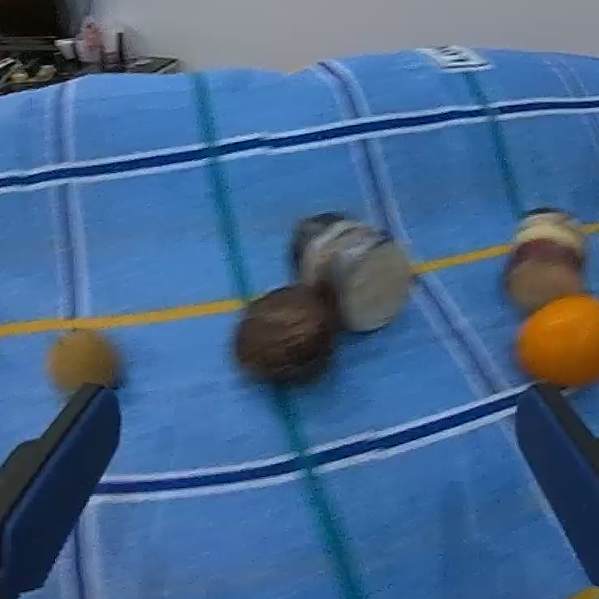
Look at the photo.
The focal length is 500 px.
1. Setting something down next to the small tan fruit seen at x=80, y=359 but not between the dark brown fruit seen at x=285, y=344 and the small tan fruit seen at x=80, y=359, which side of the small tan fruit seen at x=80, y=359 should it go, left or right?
left
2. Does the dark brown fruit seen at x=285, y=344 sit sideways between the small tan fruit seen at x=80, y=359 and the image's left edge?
no
